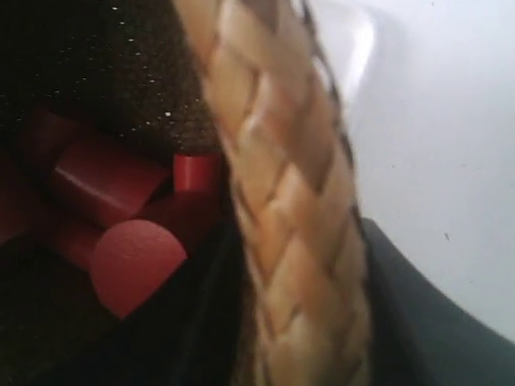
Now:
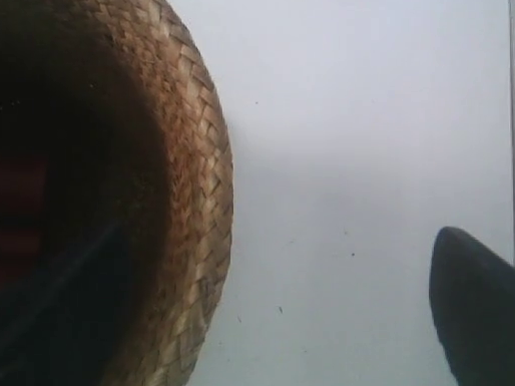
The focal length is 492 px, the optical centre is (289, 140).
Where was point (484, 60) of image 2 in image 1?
out of view
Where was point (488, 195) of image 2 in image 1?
out of view
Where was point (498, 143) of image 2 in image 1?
out of view
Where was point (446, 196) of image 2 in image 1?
out of view
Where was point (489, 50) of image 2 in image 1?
out of view
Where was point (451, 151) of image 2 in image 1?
out of view
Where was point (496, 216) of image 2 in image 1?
out of view
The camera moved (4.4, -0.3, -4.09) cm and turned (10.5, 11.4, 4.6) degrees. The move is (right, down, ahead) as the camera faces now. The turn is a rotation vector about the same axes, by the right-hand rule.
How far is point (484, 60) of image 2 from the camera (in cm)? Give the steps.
In image 1: out of view, so can't triangulate
Depth by eye ≈ 54.2 cm
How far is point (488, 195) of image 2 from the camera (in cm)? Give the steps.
In image 1: out of view, so can't triangulate
Depth by eye ≈ 48.7 cm
